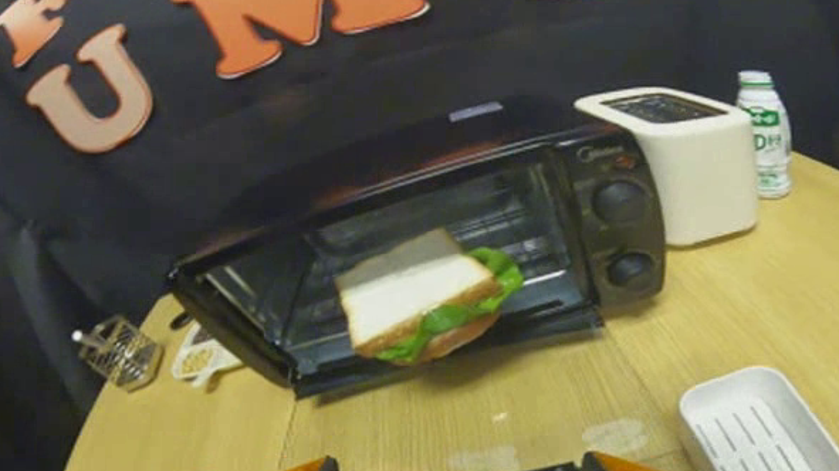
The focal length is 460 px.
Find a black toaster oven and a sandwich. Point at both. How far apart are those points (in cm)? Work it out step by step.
Black toaster oven: at (588, 243), depth ≈ 32.2 cm
Sandwich: at (423, 292), depth ≈ 31.3 cm
Gap in the image plane ≈ 12.4 cm
Depth gap = 32.2 − 31.3 = 0.9 cm
Distance = √(gap in the image plane² + depth gap²) = √(12.4² + 0.9²) = 12.4 cm
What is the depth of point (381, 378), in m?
0.41
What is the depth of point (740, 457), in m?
0.24
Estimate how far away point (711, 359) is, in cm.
31.5
